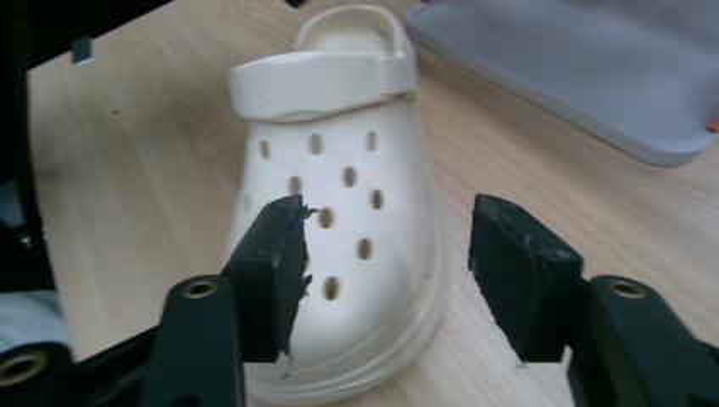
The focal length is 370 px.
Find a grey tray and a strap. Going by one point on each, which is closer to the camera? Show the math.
Grey tray: pixel (613, 60), depth ≈ 26.1 cm
Strap: pixel (297, 87), depth ≈ 16.1 cm
Depths: 16.1 < 26.1
Answer: strap
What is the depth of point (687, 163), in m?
0.22
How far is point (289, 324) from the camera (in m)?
0.09
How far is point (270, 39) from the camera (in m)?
0.35
